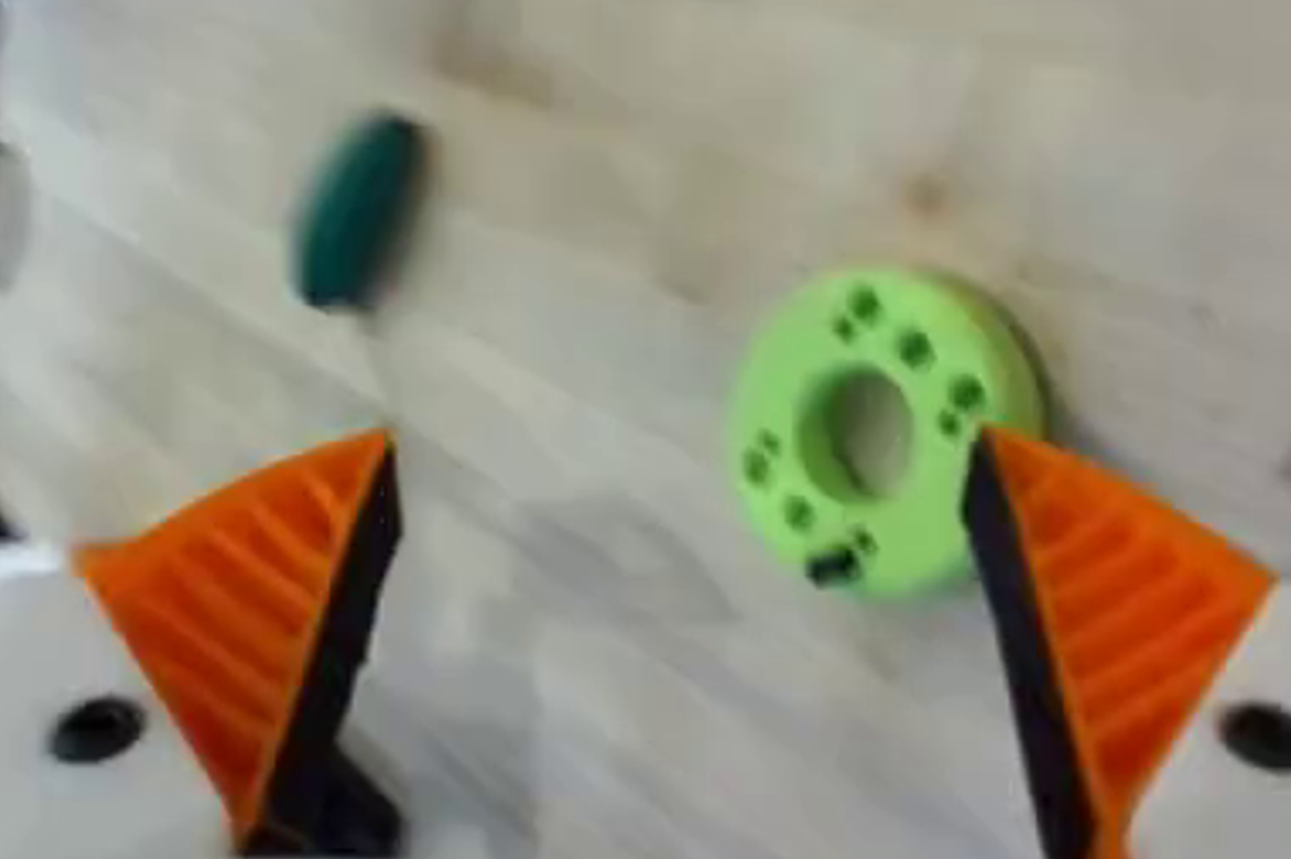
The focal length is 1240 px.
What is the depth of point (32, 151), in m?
0.804
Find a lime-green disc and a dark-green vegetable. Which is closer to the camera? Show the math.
Lime-green disc: at (874, 429), depth ≈ 34.6 cm
Dark-green vegetable: at (358, 205), depth ≈ 49.0 cm
Comparison: 34.6 < 49.0
Answer: lime-green disc
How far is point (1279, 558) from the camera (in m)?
0.274
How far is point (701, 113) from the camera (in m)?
0.393
